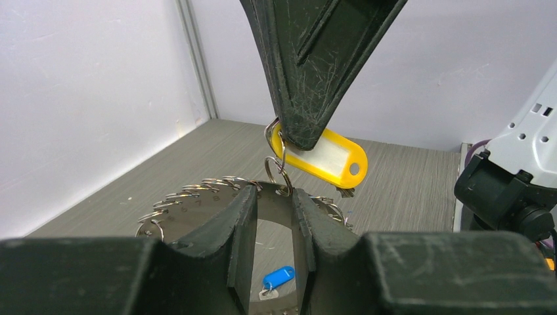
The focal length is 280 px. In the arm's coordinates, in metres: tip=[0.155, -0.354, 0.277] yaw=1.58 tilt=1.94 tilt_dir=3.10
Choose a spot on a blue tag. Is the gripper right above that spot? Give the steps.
Blue tag: pixel (281, 275)
Where the gripper would land: (273, 193)
Error right in the image ≈ -0.027 m (measured in the arm's xy plane; from this camera angle, the point appears right of the landing spot)
Error up in the image ≈ 0.148 m (measured in the arm's xy plane; from this camera angle, the point appears below the landing spot)
Image right, in the arm's axes = (cos(yaw), sin(yaw)) = (cos(1.58), sin(1.58)) = (-0.009, 1.000)
Image up, in the arm's axes = (-sin(yaw), cos(yaw)) = (-1.000, -0.009)
Move = error right × image right + error up × image up = -0.027 × (-0.009, 1.000) + 0.148 × (-1.000, -0.009) = (-0.148, -0.028) m
Target = tip + move = (0.155, -0.354) + (-0.148, -0.028) = (0.007, -0.382) m
Length of the move = √((-0.148)² + (-0.028)²) = 0.151 m
Lined up (within 0.02 m)? 0.151 ≥ 0.02, so no
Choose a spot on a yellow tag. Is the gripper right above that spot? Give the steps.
Yellow tag: pixel (335, 162)
Where the gripper would land: (273, 193)
Error right in the image ≈ 0.031 m
Error up in the image ≈ -0.011 m (measured in the arm's xy plane; from this camera angle, the point appears above the landing spot)
Image right, in the arm's axes = (cos(yaw), sin(yaw)) = (cos(1.58), sin(1.58)) = (-0.009, 1.000)
Image up, in the arm's axes = (-sin(yaw), cos(yaw)) = (-1.000, -0.009)
Move = error right × image right + error up × image up = 0.031 × (-0.009, 1.000) + (-0.011) × (-1.000, -0.009) = (0.011, 0.031) m
Target = tip + move = (0.155, -0.354) + (0.011, 0.031) = (0.166, -0.323) m
Length of the move = √(0.011² + 0.031²) = 0.033 m
Lined up (within 0.02 m)? 0.033 ≥ 0.02, so no
